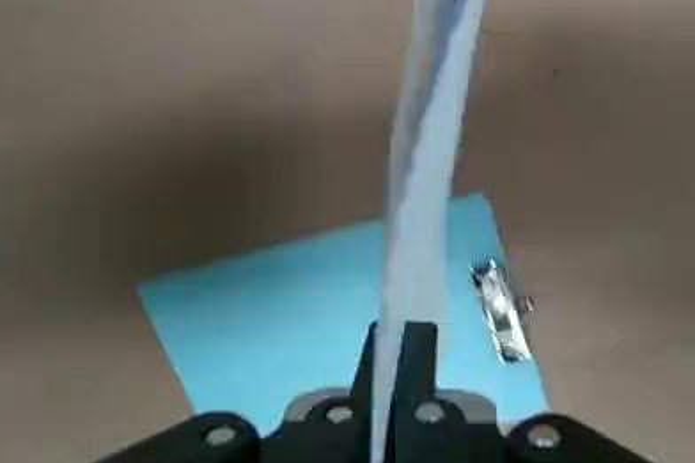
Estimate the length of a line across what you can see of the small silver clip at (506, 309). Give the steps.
Actual size ≈ 3.9 cm
Opposite edges: (487, 316), (530, 301)
Size in pixels = √((530 - 487)² + (316 - 301)²) = 46 px
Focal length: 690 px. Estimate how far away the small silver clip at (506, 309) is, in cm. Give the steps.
Depth = focal length × actual size / size in pixels = 690 × 3.9 / 46 = 58.5 cm
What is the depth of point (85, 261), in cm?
57.6
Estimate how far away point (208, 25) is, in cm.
51.7
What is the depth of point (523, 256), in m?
0.576
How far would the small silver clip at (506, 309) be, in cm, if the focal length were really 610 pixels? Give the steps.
Depth = focal length × actual size / size in pixels = 610 × 3.9 / 46 = 51.7 cm
